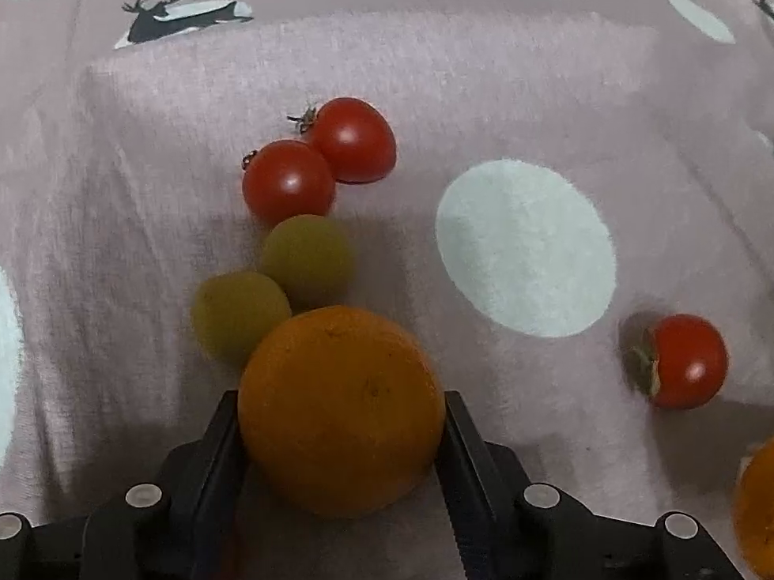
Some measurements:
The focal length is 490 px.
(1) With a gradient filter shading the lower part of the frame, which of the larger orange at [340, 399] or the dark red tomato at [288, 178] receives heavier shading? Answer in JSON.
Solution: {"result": "the larger orange"}
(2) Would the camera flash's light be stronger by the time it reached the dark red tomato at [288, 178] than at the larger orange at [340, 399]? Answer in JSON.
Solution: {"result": "no"}
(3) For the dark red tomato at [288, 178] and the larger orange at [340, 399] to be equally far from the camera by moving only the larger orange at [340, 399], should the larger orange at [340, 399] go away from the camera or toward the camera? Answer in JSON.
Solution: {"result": "away from the camera"}
